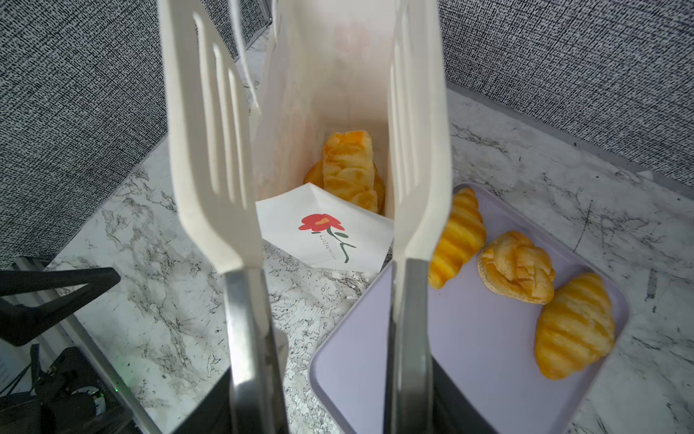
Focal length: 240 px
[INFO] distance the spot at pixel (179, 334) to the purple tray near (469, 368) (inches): 17.0
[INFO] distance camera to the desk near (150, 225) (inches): 17.8
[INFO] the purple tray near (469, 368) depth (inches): 12.8
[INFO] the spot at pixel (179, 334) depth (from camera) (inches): 15.1
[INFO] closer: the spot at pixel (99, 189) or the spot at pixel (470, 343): spot at pixel (470, 343)
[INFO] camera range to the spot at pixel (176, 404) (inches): 14.0
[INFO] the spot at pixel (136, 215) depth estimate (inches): 18.2
